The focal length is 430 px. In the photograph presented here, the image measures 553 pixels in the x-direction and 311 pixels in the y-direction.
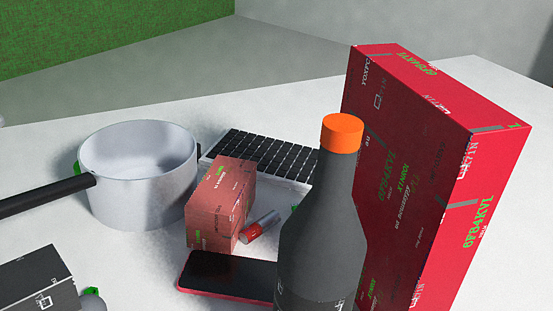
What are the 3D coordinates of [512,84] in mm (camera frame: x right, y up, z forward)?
(660, 198, 1197)

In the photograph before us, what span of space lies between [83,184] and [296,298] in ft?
1.136

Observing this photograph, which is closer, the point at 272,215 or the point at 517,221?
the point at 272,215

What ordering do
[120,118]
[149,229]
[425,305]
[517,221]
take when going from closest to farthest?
[425,305]
[149,229]
[517,221]
[120,118]

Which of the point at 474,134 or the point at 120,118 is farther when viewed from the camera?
the point at 120,118

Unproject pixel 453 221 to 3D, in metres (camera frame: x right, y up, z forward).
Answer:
(0.154, -0.057, 0.370)

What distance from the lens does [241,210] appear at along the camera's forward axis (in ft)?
1.993

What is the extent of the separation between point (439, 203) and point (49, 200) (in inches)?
17.76

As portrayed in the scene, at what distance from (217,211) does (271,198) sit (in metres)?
0.164

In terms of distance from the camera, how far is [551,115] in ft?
3.438

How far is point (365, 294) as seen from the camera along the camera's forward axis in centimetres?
51.5

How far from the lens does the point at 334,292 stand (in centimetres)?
35.4

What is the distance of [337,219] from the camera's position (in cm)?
33.3

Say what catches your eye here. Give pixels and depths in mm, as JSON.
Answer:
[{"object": "bottle", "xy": [324, 229], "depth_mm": 334}, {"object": "box", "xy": [220, 205], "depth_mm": 570}, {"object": "pot", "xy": [126, 161], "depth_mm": 732}]

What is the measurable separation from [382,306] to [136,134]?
0.471m

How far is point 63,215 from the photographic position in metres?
0.642

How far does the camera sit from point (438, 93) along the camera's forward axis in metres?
0.376

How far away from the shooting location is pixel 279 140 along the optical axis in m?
0.829
